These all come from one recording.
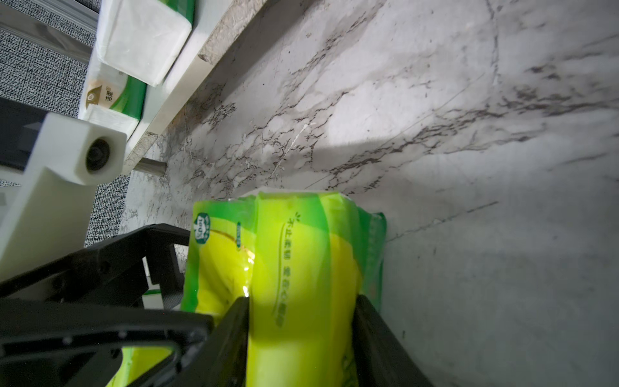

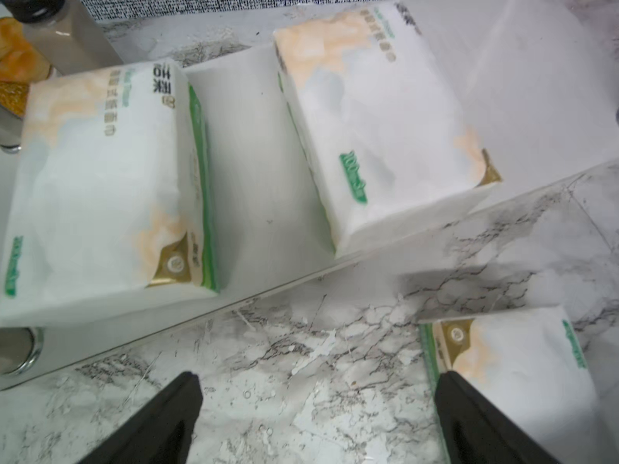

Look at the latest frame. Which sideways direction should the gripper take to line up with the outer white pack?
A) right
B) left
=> B
